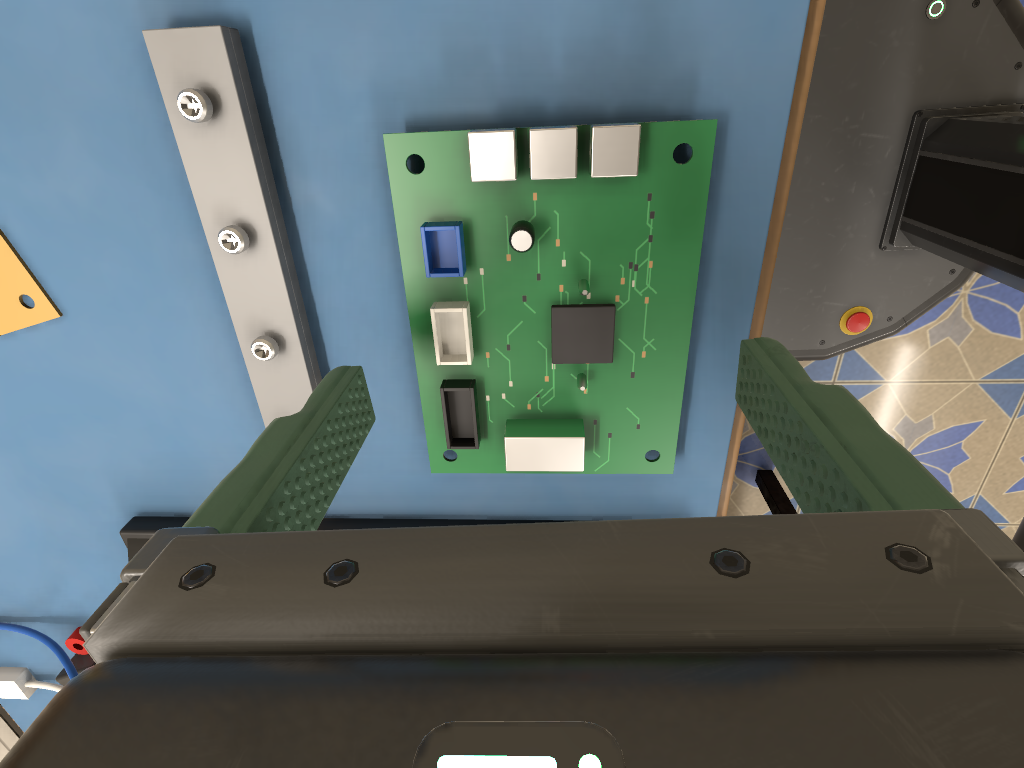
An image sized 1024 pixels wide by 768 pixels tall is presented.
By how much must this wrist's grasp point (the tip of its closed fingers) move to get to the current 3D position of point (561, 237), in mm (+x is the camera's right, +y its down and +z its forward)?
(6, -47, 13)

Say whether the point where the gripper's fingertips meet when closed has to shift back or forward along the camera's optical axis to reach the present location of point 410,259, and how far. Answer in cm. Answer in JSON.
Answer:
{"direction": "forward", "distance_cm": 2.0}

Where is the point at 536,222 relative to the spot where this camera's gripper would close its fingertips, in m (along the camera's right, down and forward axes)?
(-0.003, -0.052, 0.011)

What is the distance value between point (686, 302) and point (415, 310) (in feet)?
0.310

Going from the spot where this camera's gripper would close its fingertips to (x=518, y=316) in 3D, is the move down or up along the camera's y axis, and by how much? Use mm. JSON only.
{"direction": "up", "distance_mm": 23}

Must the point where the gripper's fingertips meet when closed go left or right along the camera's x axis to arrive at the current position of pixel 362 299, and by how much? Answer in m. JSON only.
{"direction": "left", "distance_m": 0.067}

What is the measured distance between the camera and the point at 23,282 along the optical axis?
20.7 cm

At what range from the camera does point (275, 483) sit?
0.376 ft

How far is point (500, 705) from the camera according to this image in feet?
0.176

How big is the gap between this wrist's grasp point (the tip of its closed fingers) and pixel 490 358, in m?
0.041

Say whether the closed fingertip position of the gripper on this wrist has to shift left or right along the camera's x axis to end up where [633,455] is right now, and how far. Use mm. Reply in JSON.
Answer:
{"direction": "right", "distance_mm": 38}

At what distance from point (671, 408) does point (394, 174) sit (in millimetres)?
128

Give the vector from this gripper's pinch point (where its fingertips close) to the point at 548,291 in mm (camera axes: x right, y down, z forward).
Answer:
(2, -31, 22)

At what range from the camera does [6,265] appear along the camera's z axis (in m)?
0.204

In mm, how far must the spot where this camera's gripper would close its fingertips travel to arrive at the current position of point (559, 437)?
42

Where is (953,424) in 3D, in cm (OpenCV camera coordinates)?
(97.8, 9.0, 119.5)

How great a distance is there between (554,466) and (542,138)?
11.4 centimetres

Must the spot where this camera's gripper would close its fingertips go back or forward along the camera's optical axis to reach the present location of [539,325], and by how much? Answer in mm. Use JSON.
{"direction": "forward", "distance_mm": 29}

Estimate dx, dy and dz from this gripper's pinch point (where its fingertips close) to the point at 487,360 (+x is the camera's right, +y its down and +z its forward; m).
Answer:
(-0.020, -0.008, 0.036)

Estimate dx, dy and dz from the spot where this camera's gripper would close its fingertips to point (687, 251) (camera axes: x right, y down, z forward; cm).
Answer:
(4.7, -4.3, 1.3)
